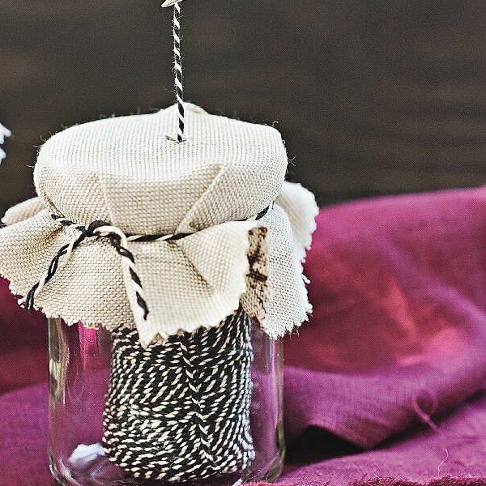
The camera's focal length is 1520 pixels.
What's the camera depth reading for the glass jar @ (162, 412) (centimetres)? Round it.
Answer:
42 centimeters
